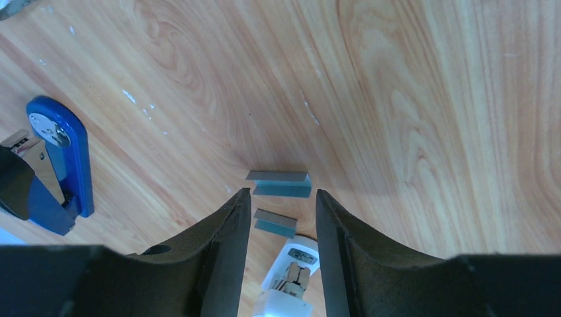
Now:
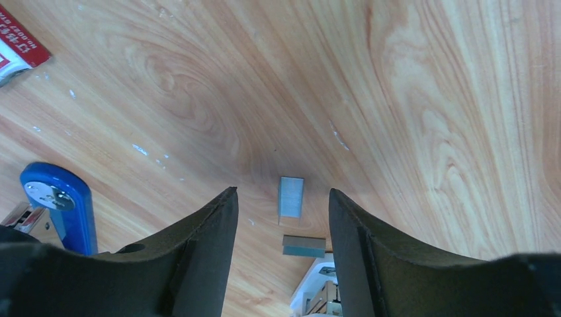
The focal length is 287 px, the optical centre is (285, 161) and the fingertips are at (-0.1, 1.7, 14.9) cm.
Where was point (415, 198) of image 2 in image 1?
[385, 189]
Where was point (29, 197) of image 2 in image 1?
[32, 128]
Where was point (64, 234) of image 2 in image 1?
[64, 175]
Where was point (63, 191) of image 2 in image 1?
[61, 128]
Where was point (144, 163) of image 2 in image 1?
[133, 111]
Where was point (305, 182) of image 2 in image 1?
[278, 155]
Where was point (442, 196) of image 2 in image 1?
[413, 191]
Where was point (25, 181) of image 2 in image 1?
[30, 111]
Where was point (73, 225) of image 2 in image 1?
[72, 167]
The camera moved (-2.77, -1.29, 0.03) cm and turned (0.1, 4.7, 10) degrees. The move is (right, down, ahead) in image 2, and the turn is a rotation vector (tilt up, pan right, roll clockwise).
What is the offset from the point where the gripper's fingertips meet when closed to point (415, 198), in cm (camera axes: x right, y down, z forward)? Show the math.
In image 1: (385, 189)
Lens distortion: small
Corrected for the turn = (385, 189) rotated by (-0.1, -4.7, -10) degrees = (363, 173)
Shift in x = 363 - 415 = -52 px
Pixels from centre = 363 - 285 = 78 px
Depth = (focal length * move right - pixels from centre * move ahead) / shift = (287 * (-2.77) - 78 * 0.03) / (-52) = (-794.99 - 2.34) / (-52) = -797.33 / (-52) = 15.3 cm
Right of the camera = (x - centre x) * depth / focal length = (415 - 285) * 15.3 / 287 = 6.9 cm
Down from the camera = (y - centre y) * depth / focal length = (198 - 161) * 15.3 / 287 = 2.0 cm
Offset = (right, down, depth) - fingertips = (6.9, 2.0, 15.3) - (-0.1, 1.7, 14.9) = (7.0, 0.3, 0.4) cm
Would closing now pinch that exact spot? no
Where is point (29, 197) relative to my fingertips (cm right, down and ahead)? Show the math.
In image 1: (32, 128)
Lens distortion: small
Corrected for the turn = (32, 128) rotated by (-0.1, -4.7, -10) degrees = (-15, 176)
Shift in x = -15 - 29 = -44 px
Pixels from centre = -15 - 285 = -300 px
Depth = (focal length * move right - pixels from centre * move ahead) / shift = (287 * (-2.77) - (-300) * 0.03) / (-44) = (-794.99 - (-9)) / (-44) = -785.99 / (-44) = 17.9 cm
Right of the camera ~ -16.2 cm
Down from the camera ~ 2.3 cm
Offset = (right, down, depth) - fingertips = (-16.2, 2.3, 17.9) - (-0.1, 1.7, 14.9) = (-16.1, 0.6, 3.0) cm
Would closing now pinch that exact spot? no
